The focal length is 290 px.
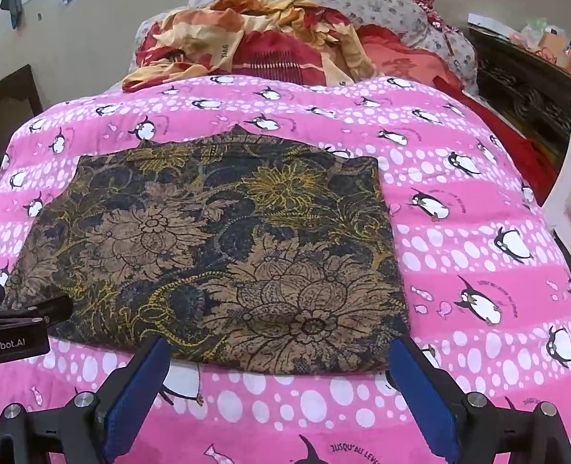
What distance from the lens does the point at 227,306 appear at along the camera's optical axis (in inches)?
8.66

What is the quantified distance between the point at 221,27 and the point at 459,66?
34.37 inches

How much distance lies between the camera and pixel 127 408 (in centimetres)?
6.8

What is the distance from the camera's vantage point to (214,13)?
66.4cm

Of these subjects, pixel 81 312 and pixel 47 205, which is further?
pixel 47 205

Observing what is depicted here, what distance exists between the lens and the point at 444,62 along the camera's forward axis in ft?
2.53

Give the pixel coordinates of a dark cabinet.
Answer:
[519, 83]

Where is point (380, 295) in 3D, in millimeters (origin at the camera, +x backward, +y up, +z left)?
(-215, -49, -75)

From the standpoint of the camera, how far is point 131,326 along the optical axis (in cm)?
19.8

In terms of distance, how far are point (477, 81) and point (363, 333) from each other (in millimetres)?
1313

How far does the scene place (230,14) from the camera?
0.68 m

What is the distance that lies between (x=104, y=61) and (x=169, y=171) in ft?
4.82

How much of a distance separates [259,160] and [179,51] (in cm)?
56.5

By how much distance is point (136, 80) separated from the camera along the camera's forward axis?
0.53 metres

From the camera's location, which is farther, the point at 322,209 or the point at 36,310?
the point at 322,209

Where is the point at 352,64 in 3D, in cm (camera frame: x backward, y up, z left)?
(-79.8, 54.0, -21.8)

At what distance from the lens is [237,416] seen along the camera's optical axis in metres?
0.17

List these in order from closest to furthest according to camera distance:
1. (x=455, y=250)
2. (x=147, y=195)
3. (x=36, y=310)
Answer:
(x=36, y=310), (x=455, y=250), (x=147, y=195)
